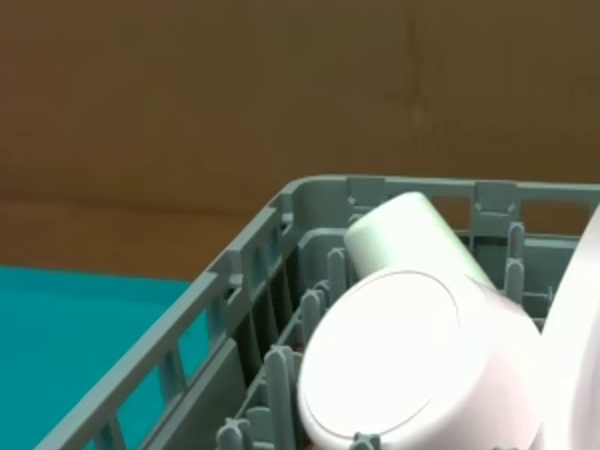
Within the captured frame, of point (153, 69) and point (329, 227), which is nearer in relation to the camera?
point (329, 227)

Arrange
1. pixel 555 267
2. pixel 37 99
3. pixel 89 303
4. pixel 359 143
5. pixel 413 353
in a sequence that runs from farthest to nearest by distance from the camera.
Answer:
pixel 37 99 > pixel 359 143 > pixel 89 303 > pixel 555 267 > pixel 413 353

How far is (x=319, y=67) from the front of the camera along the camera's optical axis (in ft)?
1.985

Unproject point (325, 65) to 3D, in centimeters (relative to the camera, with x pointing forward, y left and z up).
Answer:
(60.1, -2.5, 14.6)

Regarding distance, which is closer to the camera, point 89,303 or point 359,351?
point 359,351

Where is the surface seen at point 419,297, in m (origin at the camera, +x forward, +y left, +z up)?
(0.279, -0.052, -0.032)

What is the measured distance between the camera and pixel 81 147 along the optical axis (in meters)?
0.765

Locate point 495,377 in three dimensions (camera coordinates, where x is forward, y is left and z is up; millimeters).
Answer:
(246, -77, -60)

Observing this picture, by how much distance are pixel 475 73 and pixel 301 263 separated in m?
0.230

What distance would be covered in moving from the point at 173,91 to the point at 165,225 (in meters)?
0.139

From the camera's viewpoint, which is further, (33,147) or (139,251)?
(33,147)

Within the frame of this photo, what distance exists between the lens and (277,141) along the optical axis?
656mm

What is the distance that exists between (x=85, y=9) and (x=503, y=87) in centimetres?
42.0

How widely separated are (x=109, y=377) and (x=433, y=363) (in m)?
0.133

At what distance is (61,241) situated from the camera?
69.4 cm

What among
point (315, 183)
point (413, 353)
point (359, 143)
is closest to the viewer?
point (413, 353)

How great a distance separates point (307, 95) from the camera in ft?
2.039

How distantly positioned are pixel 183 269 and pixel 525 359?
39.7cm

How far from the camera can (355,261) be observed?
373 mm

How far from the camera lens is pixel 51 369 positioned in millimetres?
467

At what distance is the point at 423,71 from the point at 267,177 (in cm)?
19.9

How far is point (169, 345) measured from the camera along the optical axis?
0.306 m

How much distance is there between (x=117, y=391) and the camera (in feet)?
0.891
